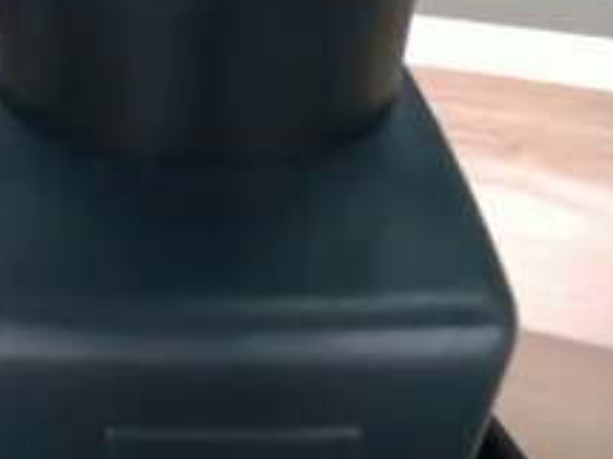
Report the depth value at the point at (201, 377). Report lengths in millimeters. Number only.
57
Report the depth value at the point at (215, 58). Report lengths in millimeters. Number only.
62
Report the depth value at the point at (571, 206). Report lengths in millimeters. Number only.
497
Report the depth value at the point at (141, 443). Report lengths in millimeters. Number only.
59
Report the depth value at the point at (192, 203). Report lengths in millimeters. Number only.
63
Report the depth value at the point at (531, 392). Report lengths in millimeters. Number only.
470
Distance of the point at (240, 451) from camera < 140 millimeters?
Yes
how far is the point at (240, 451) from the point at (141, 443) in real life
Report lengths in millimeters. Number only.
7
